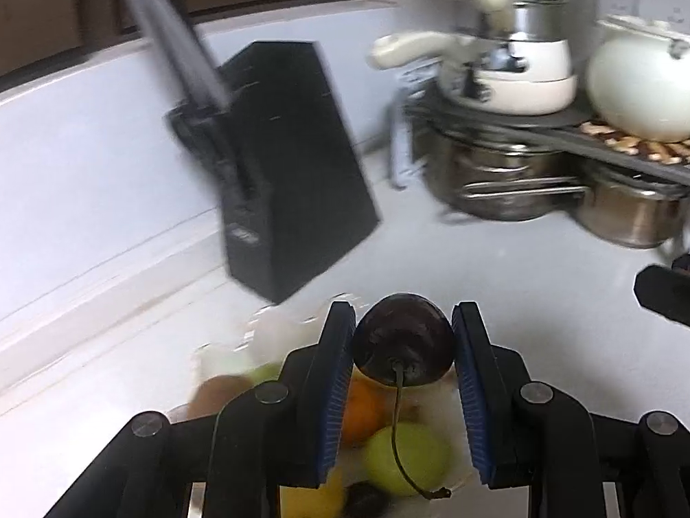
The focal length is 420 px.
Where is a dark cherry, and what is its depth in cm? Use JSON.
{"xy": [406, 330], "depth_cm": 10.7}
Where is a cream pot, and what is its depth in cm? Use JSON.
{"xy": [649, 76], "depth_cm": 37.2}
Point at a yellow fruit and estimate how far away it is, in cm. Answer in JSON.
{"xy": [306, 510], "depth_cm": 17.8}
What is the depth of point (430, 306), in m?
0.12
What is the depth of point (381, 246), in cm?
47.7
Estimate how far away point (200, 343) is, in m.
0.34
